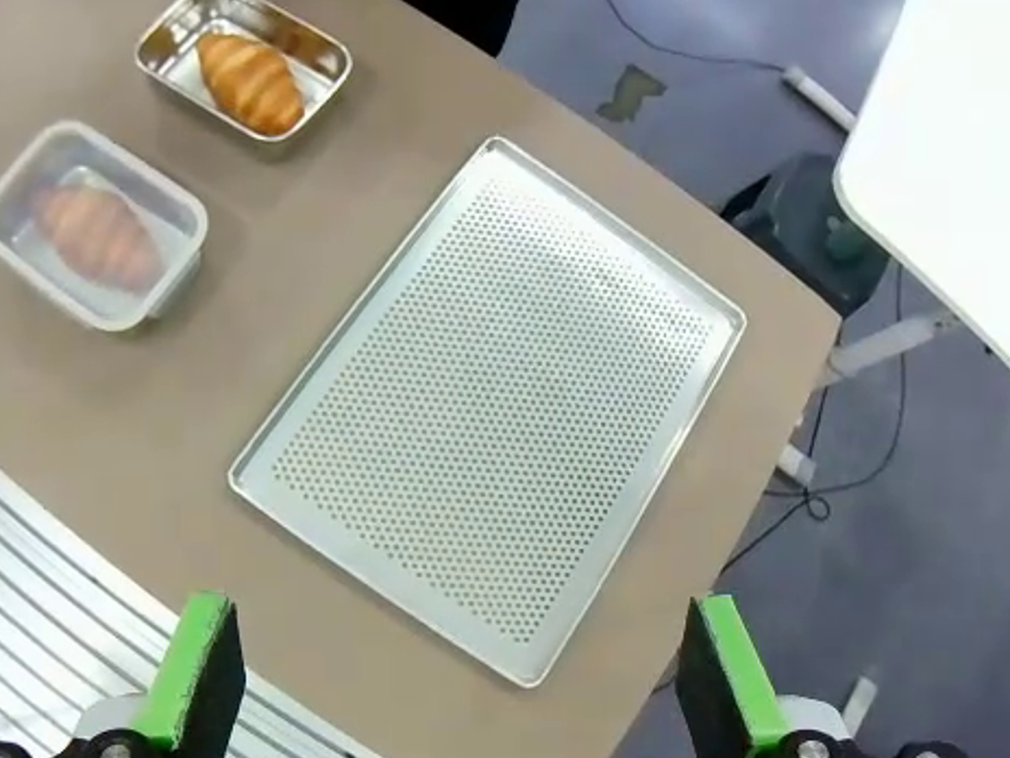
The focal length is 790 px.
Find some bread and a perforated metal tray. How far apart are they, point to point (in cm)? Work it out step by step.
Bread: at (247, 75), depth ≈ 65.8 cm
Perforated metal tray: at (473, 445), depth ≈ 66.4 cm
Offset in the image plane ≈ 38.9 cm
Depth offset = 66.4 - 65.8 = 0.6 cm
Distance = √(offset in the image plane² + depth offset²) = √(38.9² + 0.6²) = 38.9 cm
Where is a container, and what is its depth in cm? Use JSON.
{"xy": [66, 153], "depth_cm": 62.5}
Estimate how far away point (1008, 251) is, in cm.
85.1
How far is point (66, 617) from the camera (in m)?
0.692
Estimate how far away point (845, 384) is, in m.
1.771
